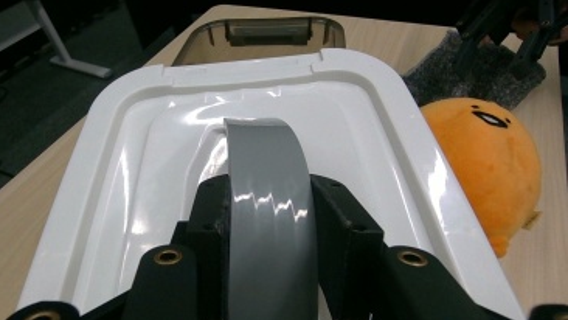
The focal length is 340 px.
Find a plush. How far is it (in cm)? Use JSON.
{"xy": [486, 143], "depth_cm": 25.6}
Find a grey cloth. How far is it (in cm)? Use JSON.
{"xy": [491, 83], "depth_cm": 39.7}
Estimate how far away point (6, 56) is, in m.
2.100
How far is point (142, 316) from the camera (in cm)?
5.5
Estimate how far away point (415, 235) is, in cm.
15.0
